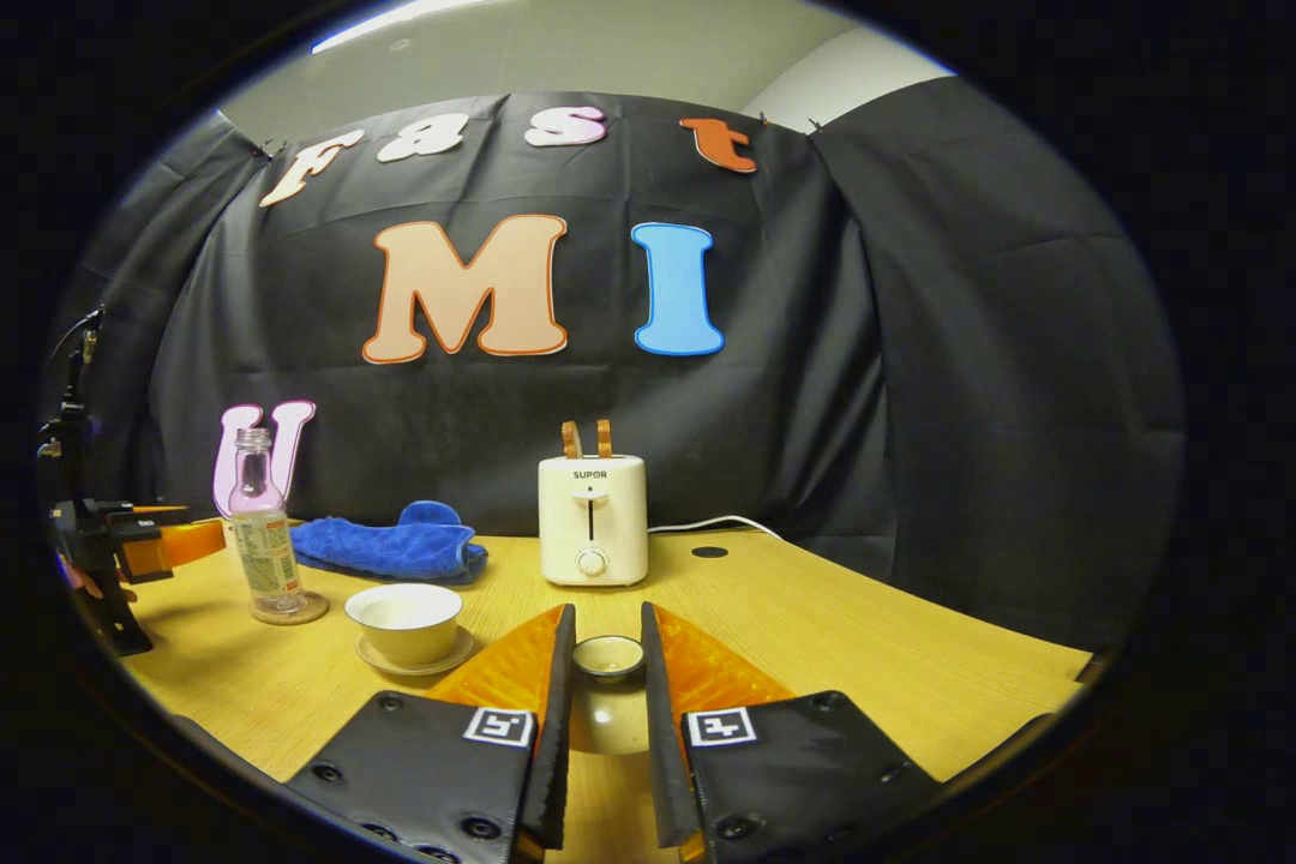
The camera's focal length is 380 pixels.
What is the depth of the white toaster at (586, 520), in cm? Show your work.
Real size ≈ 12.5 cm
Opposite edges: (539, 522), (646, 519)
Size in the image = √((646 − 539)² + (522 − 519)²) = 107 px
Distance = focal length × real size ÷ size in the image = 380 × 12.5 ÷ 107 = 44.4 cm
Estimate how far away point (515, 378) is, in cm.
65.4
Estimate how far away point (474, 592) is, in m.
0.401
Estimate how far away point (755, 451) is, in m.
0.662
